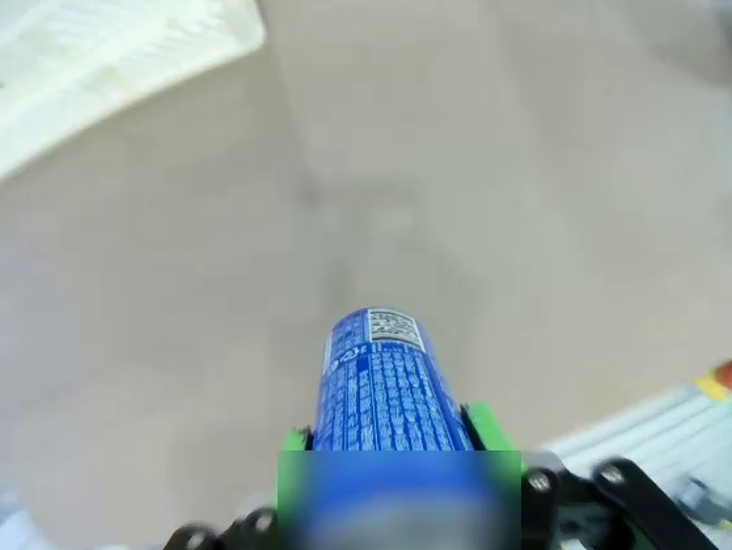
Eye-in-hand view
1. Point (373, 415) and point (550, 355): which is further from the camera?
Point (550, 355)
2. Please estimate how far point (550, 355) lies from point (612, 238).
About 114 mm
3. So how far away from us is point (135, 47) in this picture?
About 320 mm
